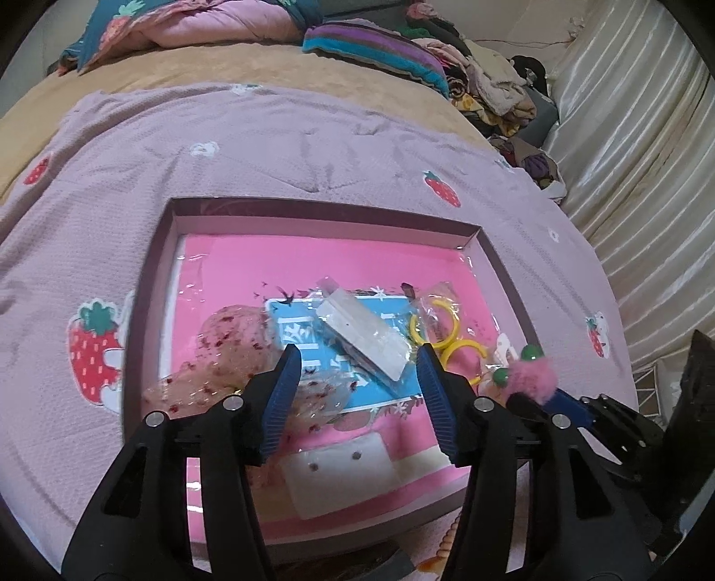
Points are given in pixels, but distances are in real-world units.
The Euclidean distance from the spot at x=560, y=336 to the spot at x=493, y=71 measures 66 inches.
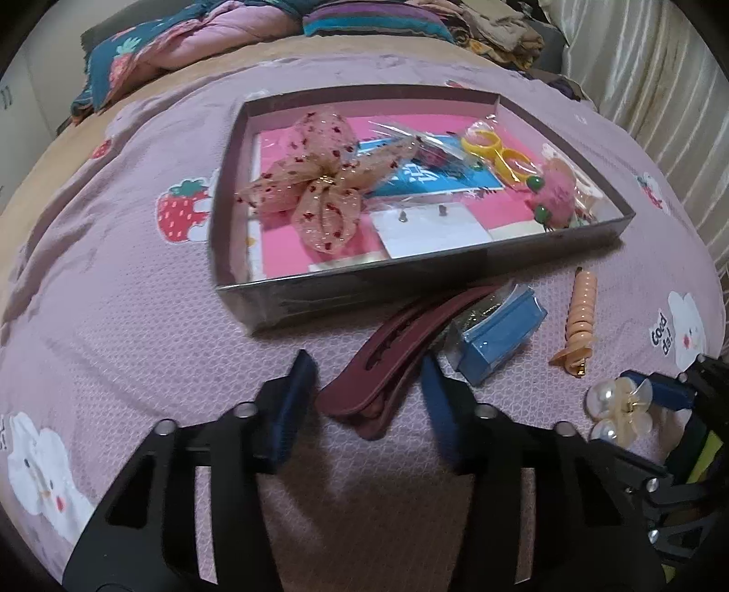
The Euclidean distance from the spot at x=597, y=225 to the spot at x=559, y=405 measures 5 inches.
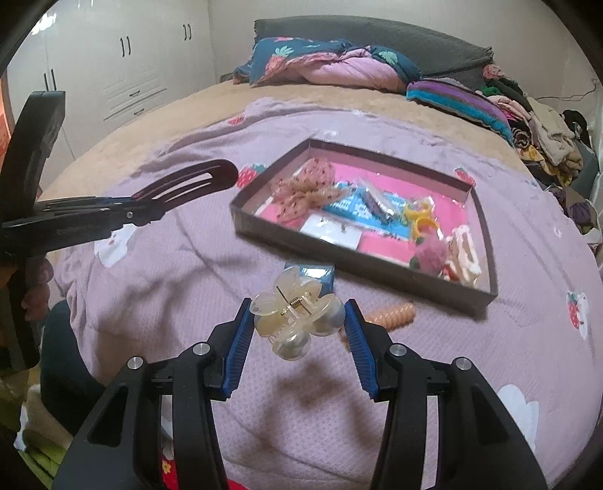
The Euclidean distance from the spot at x=329, y=429 to the spot at x=255, y=71 measures 61 inches.
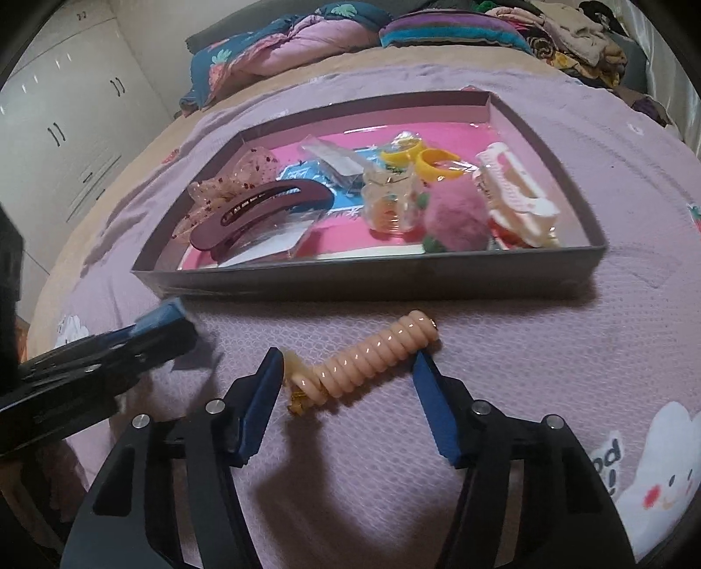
The Euclidean distance from the spot at x=369, y=471 to the spot at x=327, y=322 measures 3 inches.
